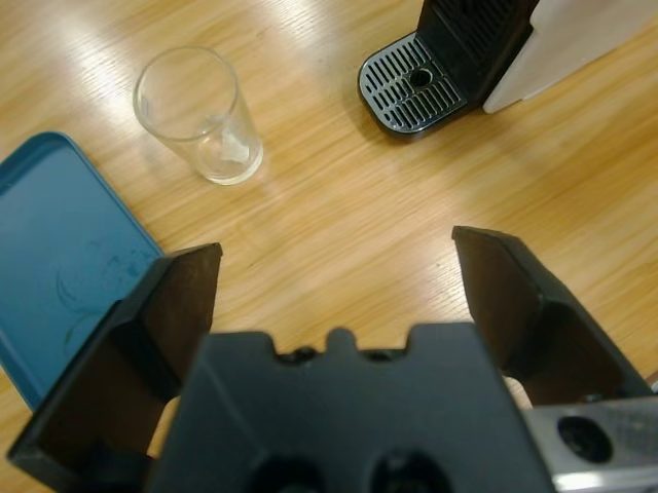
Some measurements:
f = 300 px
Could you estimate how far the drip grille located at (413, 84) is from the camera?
approximately 26.0 centimeters
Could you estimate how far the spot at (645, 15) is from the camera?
approximately 23.7 centimeters
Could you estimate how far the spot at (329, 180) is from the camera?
approximately 27.7 centimeters
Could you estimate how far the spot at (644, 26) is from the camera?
approximately 28.9 centimeters
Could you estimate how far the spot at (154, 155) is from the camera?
approximately 28.3 centimeters
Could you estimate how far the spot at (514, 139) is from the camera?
approximately 27.8 centimeters
